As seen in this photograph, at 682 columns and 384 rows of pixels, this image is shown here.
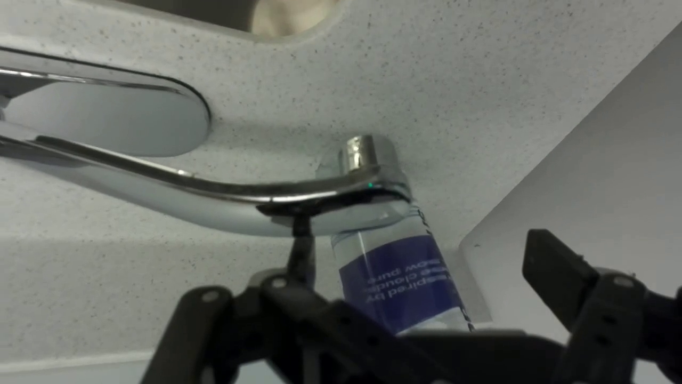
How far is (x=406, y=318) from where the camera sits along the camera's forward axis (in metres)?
0.25

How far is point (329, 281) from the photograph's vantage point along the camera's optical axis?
0.39 meters

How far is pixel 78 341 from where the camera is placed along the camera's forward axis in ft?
0.91

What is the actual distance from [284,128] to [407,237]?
119 mm

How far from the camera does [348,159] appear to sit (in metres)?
0.31

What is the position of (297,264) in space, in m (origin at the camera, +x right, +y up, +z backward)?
(-0.015, -0.023, -0.128)

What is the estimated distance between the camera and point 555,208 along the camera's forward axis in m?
0.43

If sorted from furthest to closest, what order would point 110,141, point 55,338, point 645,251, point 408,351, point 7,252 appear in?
point 645,251
point 7,252
point 55,338
point 110,141
point 408,351

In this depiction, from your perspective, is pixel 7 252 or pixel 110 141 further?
pixel 7 252

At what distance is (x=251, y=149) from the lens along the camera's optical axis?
0.29 meters

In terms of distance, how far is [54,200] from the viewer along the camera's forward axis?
0.956 ft

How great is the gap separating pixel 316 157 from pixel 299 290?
211mm

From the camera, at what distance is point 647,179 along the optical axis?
373mm

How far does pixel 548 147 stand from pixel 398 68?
19.3cm

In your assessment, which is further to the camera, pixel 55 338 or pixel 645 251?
pixel 645 251

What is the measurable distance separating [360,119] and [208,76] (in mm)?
112

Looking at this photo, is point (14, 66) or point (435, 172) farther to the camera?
point (435, 172)

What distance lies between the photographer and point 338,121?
0.29 m

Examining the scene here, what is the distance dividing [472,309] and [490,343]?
0.38 meters

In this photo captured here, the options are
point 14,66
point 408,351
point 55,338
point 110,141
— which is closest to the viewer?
point 408,351

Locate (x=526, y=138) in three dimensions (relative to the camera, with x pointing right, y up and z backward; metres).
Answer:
(0.166, 0.050, -0.355)

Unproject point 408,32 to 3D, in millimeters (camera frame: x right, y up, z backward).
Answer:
(42, 102, -249)

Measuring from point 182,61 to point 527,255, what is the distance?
0.694ft
